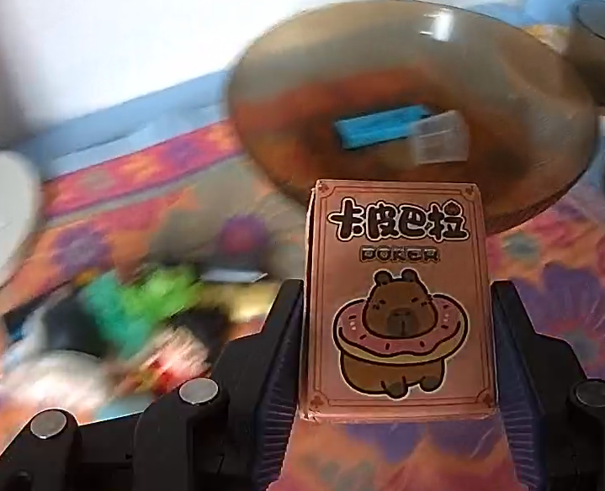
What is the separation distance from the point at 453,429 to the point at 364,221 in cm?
18.4

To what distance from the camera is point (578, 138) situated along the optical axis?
0.317 m

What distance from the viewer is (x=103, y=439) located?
0.076m

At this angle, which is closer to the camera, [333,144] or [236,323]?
[236,323]

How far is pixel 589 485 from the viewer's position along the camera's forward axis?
59 mm

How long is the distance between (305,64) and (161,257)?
20.4 centimetres

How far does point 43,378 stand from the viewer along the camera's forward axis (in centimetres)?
24.1

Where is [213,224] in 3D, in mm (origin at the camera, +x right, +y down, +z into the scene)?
(-62, -13, 353)

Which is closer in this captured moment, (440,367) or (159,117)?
(440,367)

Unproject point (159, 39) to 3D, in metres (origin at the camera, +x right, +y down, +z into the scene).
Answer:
(-0.139, -0.185, 0.442)

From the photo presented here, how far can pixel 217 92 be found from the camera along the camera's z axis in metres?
0.464

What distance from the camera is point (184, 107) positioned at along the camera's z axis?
441 mm

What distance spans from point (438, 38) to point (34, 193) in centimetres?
36.8

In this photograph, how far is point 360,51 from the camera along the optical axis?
43.7 cm

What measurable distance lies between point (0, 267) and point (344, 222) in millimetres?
299

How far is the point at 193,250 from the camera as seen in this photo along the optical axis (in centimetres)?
34.0

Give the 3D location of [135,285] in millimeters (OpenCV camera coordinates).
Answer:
(-93, 24, 277)

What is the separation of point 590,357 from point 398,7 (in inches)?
13.05

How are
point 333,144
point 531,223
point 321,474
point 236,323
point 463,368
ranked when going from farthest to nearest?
point 333,144
point 531,223
point 236,323
point 321,474
point 463,368

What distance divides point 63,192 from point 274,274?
0.615 feet

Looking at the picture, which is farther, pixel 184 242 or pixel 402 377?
pixel 184 242

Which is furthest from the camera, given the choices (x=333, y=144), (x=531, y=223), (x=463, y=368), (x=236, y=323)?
(x=333, y=144)

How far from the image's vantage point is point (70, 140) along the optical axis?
427 mm
